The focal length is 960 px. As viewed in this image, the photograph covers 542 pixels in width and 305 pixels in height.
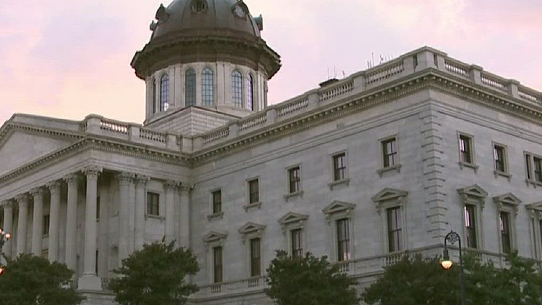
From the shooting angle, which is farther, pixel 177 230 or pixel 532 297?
pixel 177 230

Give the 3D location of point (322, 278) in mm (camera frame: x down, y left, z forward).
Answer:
(5621, -2278, 43204)

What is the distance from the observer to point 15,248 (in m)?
66.3

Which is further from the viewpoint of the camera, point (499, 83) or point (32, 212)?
point (32, 212)

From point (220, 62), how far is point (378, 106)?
23079 mm

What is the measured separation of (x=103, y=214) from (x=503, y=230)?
2525cm

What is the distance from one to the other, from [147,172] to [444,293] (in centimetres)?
2578

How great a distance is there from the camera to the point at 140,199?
59494mm

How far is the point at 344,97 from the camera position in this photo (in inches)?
2046

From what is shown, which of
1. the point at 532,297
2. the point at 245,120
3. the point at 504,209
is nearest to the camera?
the point at 532,297

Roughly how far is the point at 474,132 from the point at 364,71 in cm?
653

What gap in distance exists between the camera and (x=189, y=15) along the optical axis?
237ft

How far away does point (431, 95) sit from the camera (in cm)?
4778

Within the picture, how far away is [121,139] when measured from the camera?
193ft

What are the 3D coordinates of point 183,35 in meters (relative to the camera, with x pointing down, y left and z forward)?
(-8.66, 6.50, 70.93)

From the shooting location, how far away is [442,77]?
4778cm

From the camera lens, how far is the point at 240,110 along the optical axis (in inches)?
2764

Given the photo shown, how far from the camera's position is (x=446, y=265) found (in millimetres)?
33213

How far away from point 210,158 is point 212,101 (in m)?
9.52

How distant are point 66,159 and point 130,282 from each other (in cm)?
1571

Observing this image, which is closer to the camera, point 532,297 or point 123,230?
point 532,297

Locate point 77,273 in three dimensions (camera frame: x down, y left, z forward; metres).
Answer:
(7.55, 12.01, 58.70)

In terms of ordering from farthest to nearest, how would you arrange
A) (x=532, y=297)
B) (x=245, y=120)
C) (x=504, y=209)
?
(x=245, y=120) > (x=504, y=209) > (x=532, y=297)
